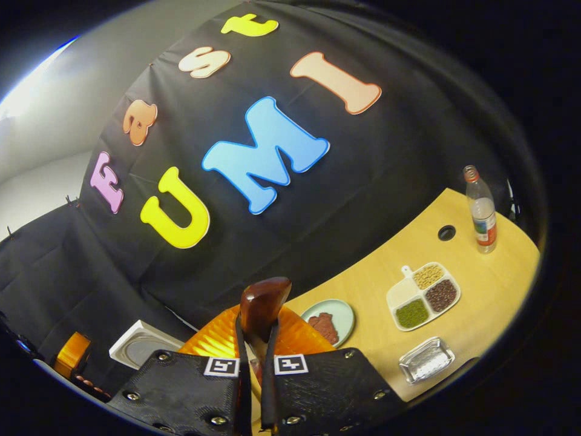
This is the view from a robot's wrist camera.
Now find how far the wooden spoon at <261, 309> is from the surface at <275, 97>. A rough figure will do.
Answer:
roughly 639 mm
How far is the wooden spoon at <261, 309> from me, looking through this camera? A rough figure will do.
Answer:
roughly 95 mm
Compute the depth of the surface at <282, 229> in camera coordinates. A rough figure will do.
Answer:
roughly 650 mm
